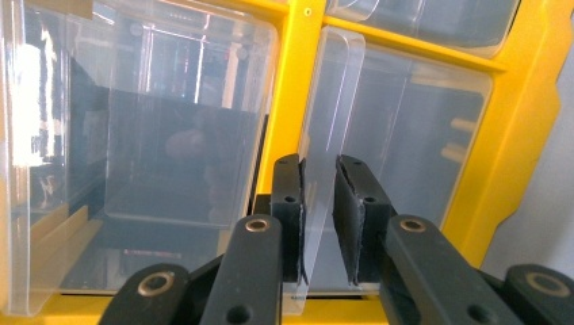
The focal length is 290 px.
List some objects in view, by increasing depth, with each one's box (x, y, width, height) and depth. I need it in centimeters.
- yellow plastic organizer frame: [0, 0, 574, 325]; 11.8 cm
- clear plastic bin: [299, 27, 192, 267]; 12.6 cm

